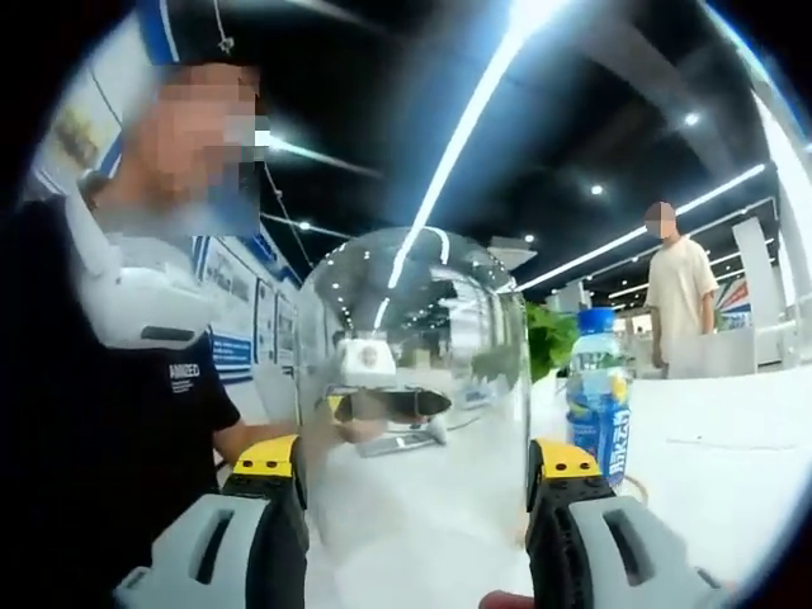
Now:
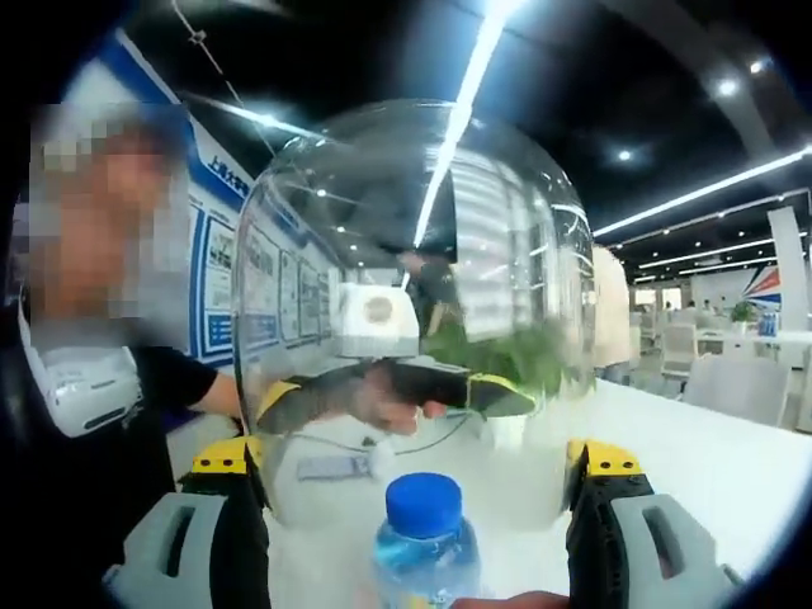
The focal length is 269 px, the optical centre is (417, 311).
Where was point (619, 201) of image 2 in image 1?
[591, 233]
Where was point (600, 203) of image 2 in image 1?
[571, 238]
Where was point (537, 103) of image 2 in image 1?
[520, 144]
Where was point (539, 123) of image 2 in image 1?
[521, 163]
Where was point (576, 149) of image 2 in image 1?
[553, 186]
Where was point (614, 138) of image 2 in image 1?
[586, 175]
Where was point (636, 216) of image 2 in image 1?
[606, 247]
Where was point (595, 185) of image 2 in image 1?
[569, 220]
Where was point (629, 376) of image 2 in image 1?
hidden
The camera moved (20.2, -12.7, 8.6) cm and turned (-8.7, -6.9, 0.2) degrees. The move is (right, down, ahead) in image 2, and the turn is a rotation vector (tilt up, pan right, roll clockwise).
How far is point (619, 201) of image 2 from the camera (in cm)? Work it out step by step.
Same point in image 1: (591, 233)
Lens distortion: too large to triangulate
Depth by eye ≈ 274.9 cm
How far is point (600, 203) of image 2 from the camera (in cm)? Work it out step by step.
Same point in image 1: (571, 238)
Lens distortion: too large to triangulate
Depth by eye ≈ 295.1 cm
